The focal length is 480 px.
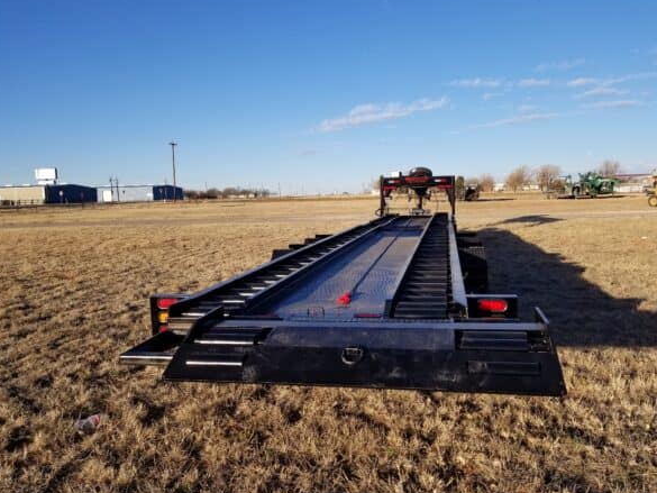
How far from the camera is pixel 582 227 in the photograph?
1638 centimetres

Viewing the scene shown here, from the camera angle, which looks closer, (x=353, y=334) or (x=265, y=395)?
(x=353, y=334)

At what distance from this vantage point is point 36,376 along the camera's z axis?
162 inches

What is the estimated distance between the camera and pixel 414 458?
2811 millimetres

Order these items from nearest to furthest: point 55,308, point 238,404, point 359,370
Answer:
point 359,370
point 238,404
point 55,308

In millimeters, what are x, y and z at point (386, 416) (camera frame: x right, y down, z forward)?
(408, 1184, 3347)

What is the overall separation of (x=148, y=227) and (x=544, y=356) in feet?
70.4

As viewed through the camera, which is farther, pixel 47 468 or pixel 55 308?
pixel 55 308

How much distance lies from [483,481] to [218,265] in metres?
8.16

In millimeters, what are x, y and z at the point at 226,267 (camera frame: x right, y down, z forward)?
(-2078, 435, 9745)

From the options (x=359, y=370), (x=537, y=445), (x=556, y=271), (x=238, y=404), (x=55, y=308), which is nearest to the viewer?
(x=359, y=370)

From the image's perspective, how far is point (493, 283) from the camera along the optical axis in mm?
7744

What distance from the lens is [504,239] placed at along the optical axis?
46.6 feet

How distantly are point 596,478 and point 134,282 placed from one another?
7607mm

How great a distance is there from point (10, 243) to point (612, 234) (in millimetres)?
18840

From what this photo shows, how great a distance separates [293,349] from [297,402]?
1.12m

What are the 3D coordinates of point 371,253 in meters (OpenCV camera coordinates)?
(0.56, 0.09, 6.32)

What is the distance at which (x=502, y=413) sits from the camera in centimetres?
331

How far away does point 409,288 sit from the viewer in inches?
159

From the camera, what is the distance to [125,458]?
112 inches

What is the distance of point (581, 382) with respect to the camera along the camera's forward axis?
147 inches

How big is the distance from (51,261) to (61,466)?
32.5ft
